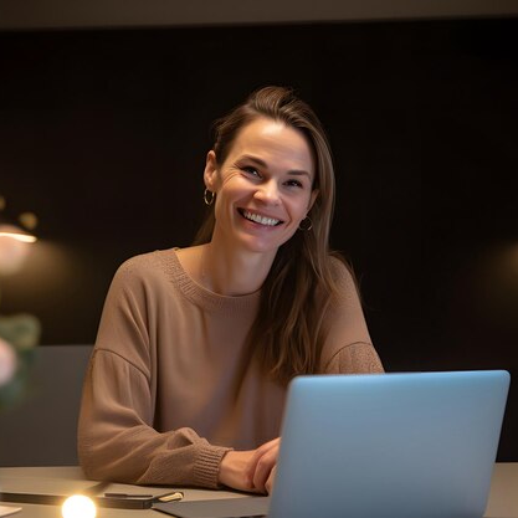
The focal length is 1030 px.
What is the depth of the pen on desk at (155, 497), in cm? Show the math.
Edges: (100, 496), (183, 495)
Real size ≈ 10.6 cm
Size in pixels = √((183 − 100)² + (496 − 495)²) = 83 px
Depth = focal length × real size ÷ size in pixels = 1030 × 10.6 ÷ 83 = 131.5 cm
